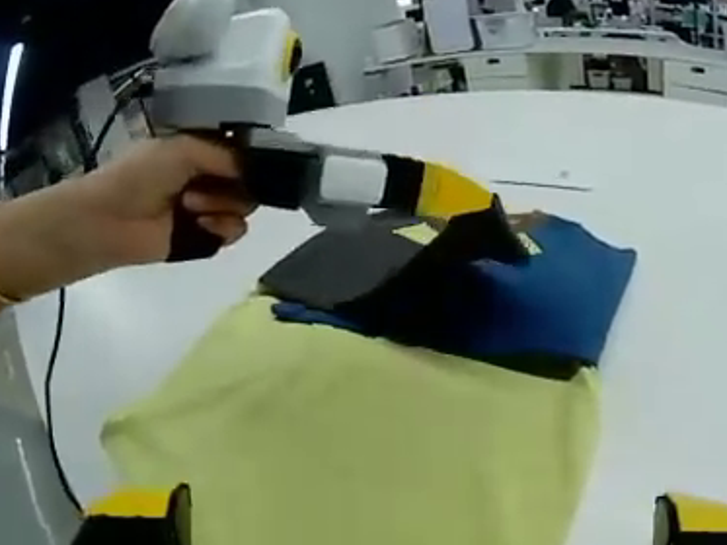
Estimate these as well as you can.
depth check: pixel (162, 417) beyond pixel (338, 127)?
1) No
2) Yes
1) No
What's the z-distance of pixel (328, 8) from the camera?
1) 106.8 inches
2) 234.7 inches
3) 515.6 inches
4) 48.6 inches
1) 106.8 inches
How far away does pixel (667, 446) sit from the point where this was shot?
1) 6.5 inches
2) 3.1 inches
1) 6.5 inches
